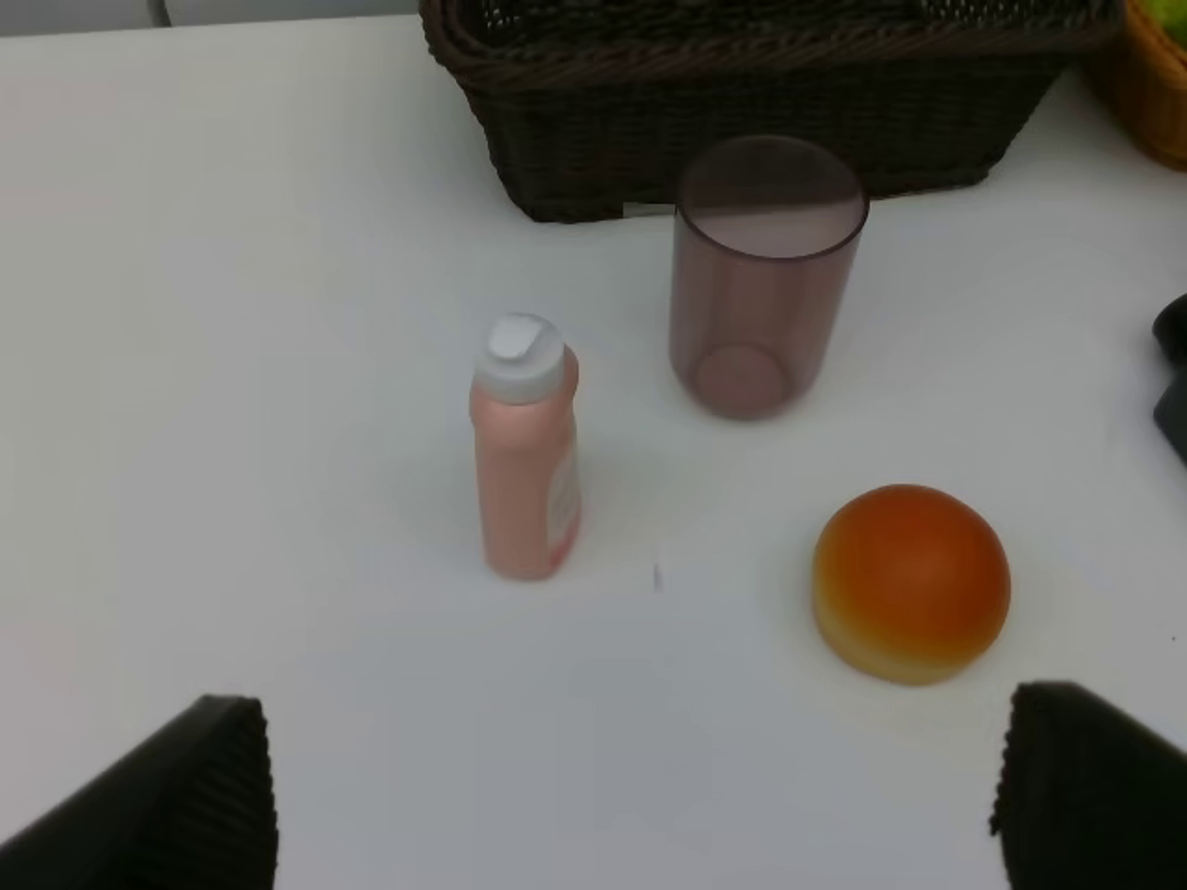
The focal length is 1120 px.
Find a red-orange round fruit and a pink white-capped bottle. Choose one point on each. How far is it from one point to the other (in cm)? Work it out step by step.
Red-orange round fruit: pixel (911, 581), depth ≈ 36.9 cm
Pink white-capped bottle: pixel (527, 455), depth ≈ 35.2 cm
Offset across the image ≈ 13.1 cm
Depth offset = 36.9 − 35.2 = 1.7 cm
Straight-line distance = √(offset across the image² + depth offset²) = √(13.1² + 1.7²) = 13.2 cm
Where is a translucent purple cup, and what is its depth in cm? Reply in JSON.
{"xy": [768, 279], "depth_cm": 38.5}
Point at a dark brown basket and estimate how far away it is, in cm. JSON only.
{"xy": [740, 112], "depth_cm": 48.3}
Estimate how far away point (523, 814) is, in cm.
36.6
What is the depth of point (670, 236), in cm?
53.1
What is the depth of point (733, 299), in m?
0.399
